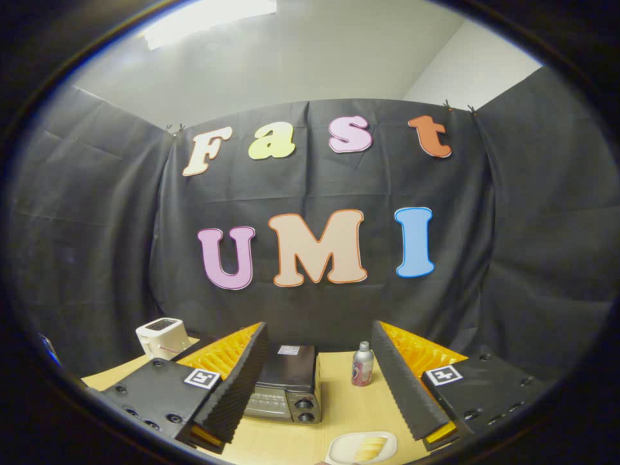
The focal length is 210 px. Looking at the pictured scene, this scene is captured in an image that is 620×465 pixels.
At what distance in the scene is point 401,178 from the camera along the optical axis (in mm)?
753

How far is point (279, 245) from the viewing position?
0.788m

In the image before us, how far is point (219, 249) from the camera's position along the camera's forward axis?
0.845 metres

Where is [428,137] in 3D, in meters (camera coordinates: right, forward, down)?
(0.525, 0.759, -0.507)

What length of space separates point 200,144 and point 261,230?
709mm

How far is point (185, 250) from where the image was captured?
2.877ft

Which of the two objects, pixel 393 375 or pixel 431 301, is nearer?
pixel 393 375

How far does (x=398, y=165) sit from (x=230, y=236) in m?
0.759

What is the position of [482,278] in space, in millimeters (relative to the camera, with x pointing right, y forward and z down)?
(742, 671, 223)

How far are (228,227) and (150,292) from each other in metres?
0.644

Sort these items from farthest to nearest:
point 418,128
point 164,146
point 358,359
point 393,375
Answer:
point 164,146 → point 418,128 → point 358,359 → point 393,375

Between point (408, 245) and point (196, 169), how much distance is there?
3.497 ft

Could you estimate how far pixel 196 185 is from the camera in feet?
3.018

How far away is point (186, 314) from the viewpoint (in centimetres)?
84.7

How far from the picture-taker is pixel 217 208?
0.871m

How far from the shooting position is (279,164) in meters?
0.847

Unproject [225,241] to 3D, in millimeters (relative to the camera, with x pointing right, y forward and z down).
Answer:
(-359, 844, 39)

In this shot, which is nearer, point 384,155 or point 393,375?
point 393,375

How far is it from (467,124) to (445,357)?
1226 mm

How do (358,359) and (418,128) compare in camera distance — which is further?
(418,128)

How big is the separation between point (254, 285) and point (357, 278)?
404 mm

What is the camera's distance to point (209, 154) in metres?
0.939

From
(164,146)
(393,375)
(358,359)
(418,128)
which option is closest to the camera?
(393,375)
